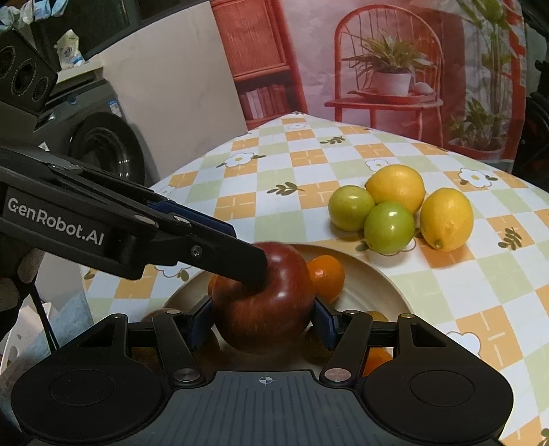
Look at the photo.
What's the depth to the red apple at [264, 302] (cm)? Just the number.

11.3

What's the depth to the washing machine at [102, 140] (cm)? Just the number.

94.8

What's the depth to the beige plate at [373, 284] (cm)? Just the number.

17.8

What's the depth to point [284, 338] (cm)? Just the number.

11.7

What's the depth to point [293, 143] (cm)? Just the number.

44.3

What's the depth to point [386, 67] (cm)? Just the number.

62.4

